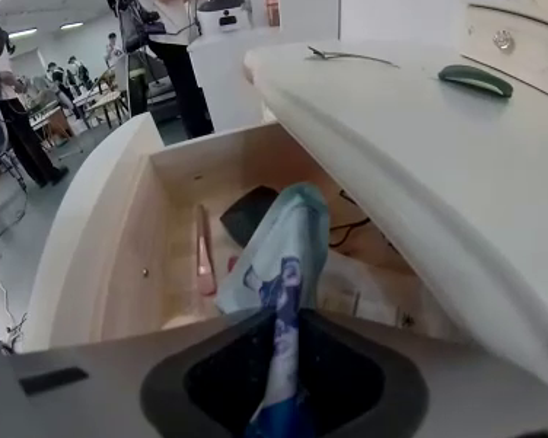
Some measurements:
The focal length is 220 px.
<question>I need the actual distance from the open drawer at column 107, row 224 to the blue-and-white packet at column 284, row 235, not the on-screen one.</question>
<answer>4.7 inches</answer>
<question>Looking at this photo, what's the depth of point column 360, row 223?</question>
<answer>8.1 inches</answer>
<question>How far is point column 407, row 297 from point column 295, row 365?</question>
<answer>4.5 inches</answer>
